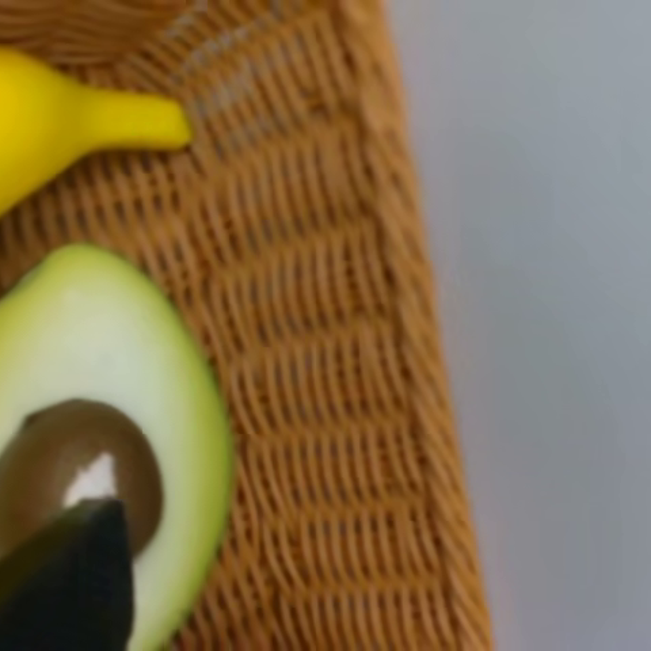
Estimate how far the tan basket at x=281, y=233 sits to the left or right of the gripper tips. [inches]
left: 1.4 in

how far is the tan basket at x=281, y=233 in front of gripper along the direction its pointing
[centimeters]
10.5 cm

